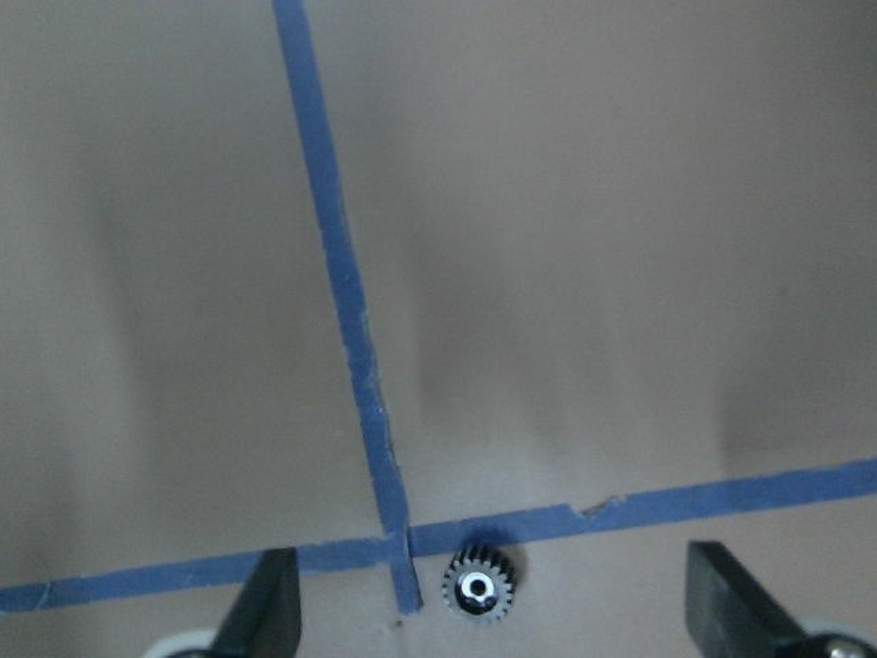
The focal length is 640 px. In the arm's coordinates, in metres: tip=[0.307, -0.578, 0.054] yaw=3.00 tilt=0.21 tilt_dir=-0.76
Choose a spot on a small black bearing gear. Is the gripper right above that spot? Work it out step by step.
Small black bearing gear: pixel (480, 576)
Where the gripper would land: (505, 499)
Offset right in the picture ≈ -0.009 m
Offset up in the picture ≈ -0.028 m
Picture right, in the arm's axes = (cos(yaw), sin(yaw)) = (cos(3.00), sin(3.00)) = (-0.990, 0.141)
Picture up, in the arm's axes = (-sin(yaw), cos(yaw)) = (-0.141, -0.990)
Move = offset right * picture right + offset up * picture up = -0.009 * (-0.990, 0.141) + (-0.028) * (-0.141, -0.990) = (0.013, 0.026) m
Target = tip + move = (0.307, -0.578) + (0.013, 0.026) = (0.320, -0.552) m
Length of the move = sqrt(0.013^2 + 0.026^2) = 0.029 m
Lined up (within 0.02 m)? 0.029 >= 0.02, so no
